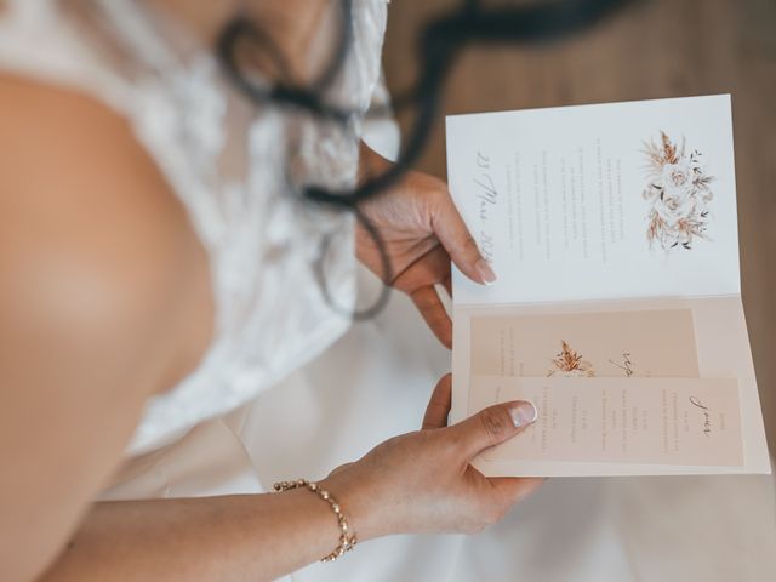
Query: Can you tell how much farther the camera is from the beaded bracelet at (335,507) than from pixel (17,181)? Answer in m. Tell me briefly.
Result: The beaded bracelet at (335,507) sits 0.255 m further back.
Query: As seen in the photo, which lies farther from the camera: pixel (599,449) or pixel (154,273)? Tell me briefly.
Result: Farther: pixel (599,449)
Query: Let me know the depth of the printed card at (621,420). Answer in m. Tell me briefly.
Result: The camera is 0.801 m from the printed card at (621,420).
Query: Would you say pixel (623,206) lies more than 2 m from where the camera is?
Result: No.
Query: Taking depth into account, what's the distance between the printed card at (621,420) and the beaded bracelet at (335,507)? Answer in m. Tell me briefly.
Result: 0.179 m
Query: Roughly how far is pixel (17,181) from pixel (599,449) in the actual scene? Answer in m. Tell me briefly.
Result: Straight line: 0.392 m.
